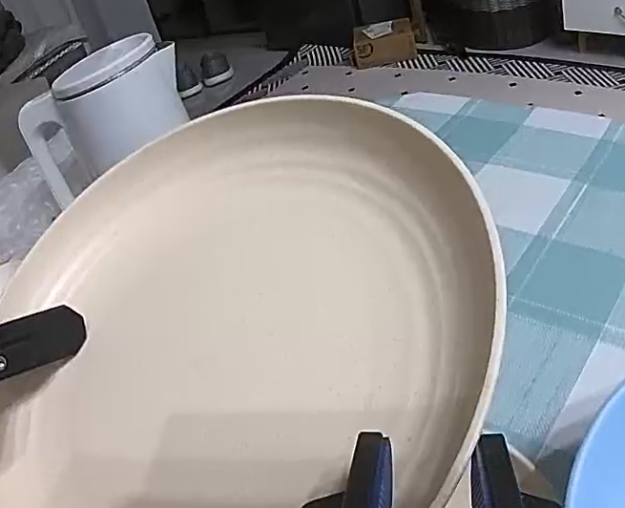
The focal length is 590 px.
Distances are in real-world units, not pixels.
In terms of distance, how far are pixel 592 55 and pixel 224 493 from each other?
180.1cm

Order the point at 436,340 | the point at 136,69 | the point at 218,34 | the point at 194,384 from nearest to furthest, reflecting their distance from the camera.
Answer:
1. the point at 436,340
2. the point at 194,384
3. the point at 136,69
4. the point at 218,34

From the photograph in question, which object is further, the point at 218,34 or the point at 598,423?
the point at 218,34

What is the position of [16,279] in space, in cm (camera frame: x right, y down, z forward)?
(-11.5, 0.7, 20.5)

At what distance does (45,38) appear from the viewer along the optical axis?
5.320 feet

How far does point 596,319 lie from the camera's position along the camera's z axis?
1.012ft

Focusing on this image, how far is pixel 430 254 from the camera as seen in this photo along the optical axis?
0.515 ft

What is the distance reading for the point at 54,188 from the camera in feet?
2.23

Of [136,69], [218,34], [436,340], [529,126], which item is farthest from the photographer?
[218,34]

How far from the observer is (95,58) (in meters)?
0.64

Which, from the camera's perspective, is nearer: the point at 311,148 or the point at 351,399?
the point at 351,399

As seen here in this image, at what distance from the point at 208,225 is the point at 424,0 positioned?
202.4cm

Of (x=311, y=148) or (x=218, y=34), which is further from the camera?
(x=218, y=34)

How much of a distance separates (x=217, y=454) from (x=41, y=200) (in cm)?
72.7

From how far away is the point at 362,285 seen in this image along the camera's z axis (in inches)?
6.49

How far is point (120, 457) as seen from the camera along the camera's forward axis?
16.3cm

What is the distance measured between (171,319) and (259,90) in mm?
1920

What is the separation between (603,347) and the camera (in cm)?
29.3

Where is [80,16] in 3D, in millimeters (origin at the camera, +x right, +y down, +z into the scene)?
(-1434, -1410, 3090)

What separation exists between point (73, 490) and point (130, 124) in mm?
513

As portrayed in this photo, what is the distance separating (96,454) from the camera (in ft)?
0.55

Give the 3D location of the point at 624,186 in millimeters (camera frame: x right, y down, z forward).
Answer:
(232, -55, 393)

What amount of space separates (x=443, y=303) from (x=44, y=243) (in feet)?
0.51
